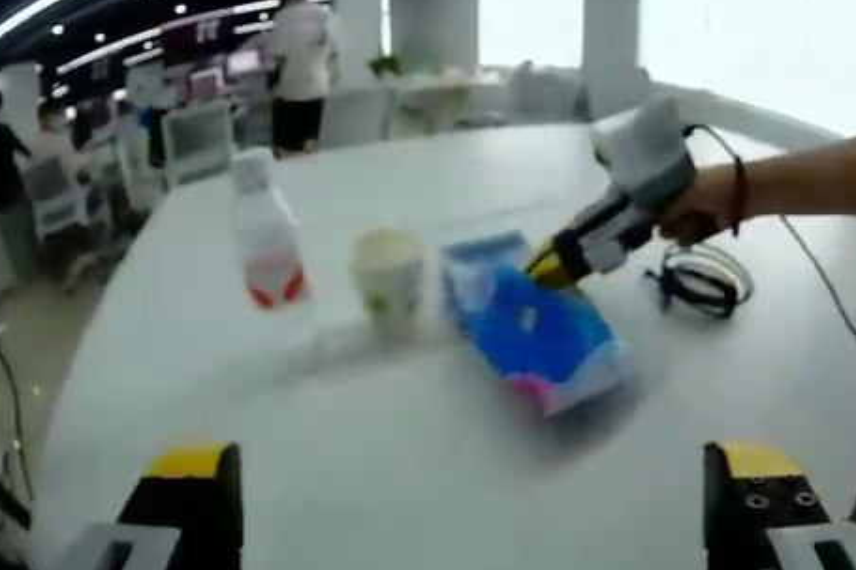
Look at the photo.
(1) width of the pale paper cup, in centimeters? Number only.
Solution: 5.3
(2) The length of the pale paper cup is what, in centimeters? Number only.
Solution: 9.3
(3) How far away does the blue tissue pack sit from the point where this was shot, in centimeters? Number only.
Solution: 27.6
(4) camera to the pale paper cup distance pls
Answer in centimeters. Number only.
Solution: 33.7
